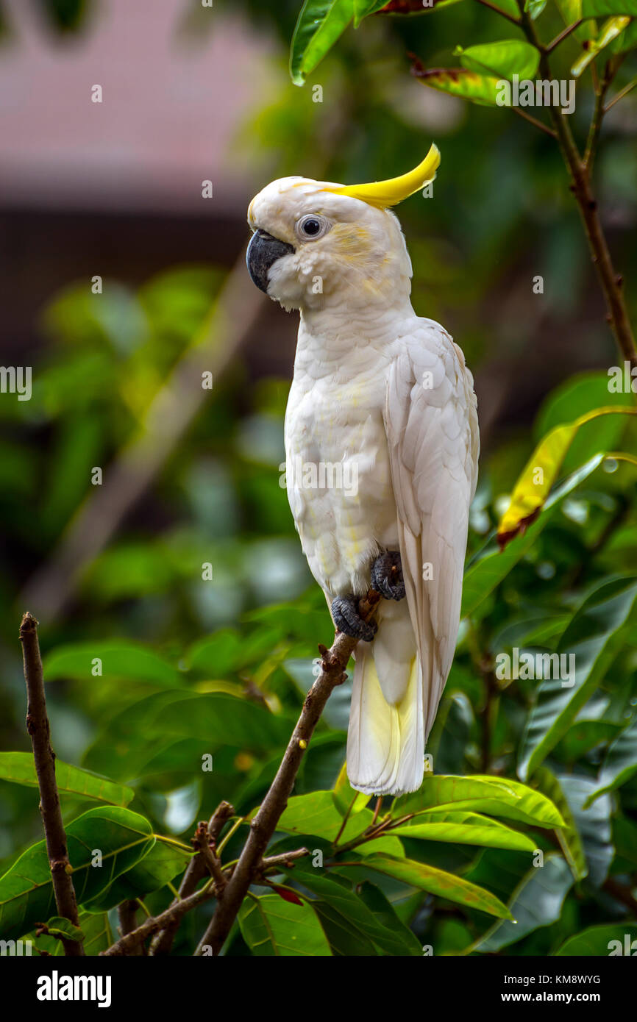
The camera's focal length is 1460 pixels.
The range from the camera to the brown stem near (281, 786) is 0.839 m.
The white cockatoo lies at roughly 0.892 m from the camera.
The camera depth at pixel (377, 626) is 0.917 m.
